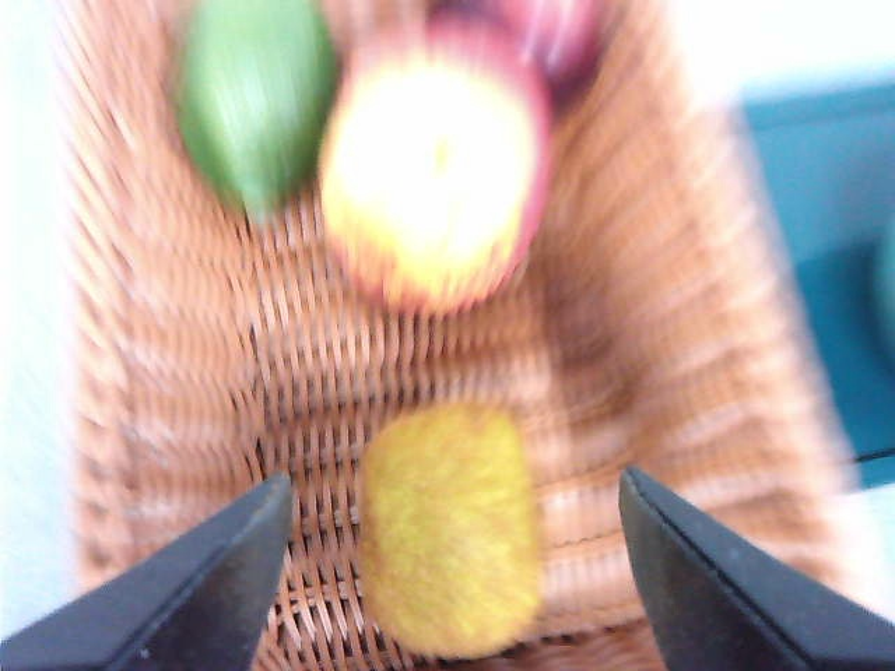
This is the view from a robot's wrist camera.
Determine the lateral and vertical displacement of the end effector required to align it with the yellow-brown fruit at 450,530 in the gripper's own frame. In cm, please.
0.3 to the left and 3.9 down
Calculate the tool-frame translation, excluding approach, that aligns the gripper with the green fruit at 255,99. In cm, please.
6.7 to the left and 7.0 up
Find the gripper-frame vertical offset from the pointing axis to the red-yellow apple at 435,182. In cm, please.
4.8 up
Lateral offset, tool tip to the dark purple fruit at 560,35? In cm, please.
3.3 to the right
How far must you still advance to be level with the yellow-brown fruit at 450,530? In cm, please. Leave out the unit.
3.8
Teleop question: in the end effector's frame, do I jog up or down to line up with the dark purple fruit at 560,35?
up
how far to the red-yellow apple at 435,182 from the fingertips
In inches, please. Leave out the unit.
3.8
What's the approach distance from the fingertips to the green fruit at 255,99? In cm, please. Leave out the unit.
11.7
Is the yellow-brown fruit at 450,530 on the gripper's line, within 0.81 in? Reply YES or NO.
NO.
